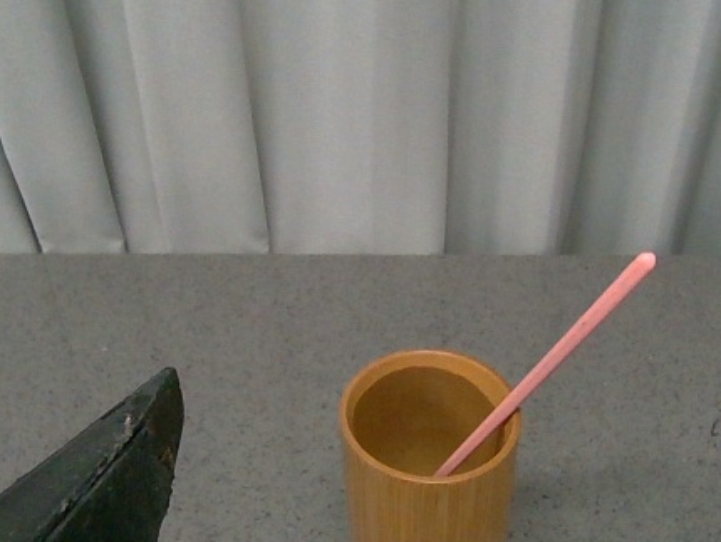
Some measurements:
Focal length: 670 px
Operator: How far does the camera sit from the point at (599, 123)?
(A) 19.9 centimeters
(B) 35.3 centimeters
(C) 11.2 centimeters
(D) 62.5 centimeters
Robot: D
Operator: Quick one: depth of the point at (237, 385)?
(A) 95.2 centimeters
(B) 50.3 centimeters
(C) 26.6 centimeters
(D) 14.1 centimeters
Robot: B
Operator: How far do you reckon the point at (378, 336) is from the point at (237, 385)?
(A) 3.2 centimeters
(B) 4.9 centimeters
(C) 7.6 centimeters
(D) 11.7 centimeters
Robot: D
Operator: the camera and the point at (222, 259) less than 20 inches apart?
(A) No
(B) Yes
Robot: A
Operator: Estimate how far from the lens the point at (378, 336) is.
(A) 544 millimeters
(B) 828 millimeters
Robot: A
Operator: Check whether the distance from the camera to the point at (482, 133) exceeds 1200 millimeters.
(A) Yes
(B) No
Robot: B
